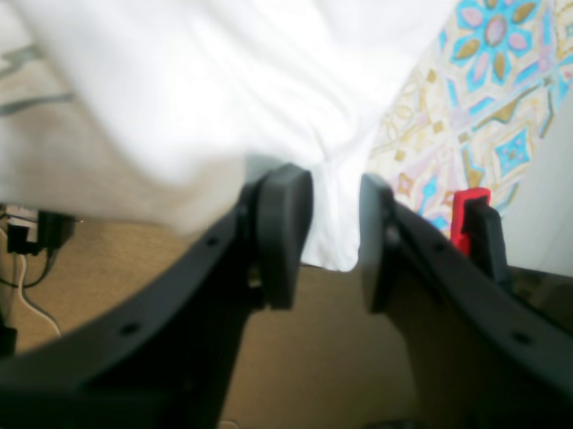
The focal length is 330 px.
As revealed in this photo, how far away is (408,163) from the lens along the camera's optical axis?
0.215 meters

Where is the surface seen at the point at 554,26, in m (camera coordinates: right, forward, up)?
(0.182, 0.201, 0.128)

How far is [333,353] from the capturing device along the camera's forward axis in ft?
4.227

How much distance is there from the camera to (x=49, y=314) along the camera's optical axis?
96.1cm

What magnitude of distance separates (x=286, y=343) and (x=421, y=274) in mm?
1231

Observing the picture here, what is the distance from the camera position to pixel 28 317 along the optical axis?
3.117 ft

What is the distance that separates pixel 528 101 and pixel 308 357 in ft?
4.020

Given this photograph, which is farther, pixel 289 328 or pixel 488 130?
pixel 289 328

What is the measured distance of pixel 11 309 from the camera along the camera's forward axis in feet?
3.048

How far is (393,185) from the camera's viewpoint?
21.8 cm

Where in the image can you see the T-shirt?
(330,238)

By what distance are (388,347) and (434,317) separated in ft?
4.793

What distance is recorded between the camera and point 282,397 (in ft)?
4.287

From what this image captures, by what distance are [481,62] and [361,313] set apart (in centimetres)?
116.5

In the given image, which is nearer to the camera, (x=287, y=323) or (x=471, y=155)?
(x=471, y=155)

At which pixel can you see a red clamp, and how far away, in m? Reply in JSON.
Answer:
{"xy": [469, 209], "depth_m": 0.231}

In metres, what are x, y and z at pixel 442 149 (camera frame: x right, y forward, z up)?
(0.109, 0.217, 0.045)

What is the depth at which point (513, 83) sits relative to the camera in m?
0.210

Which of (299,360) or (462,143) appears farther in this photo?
(299,360)
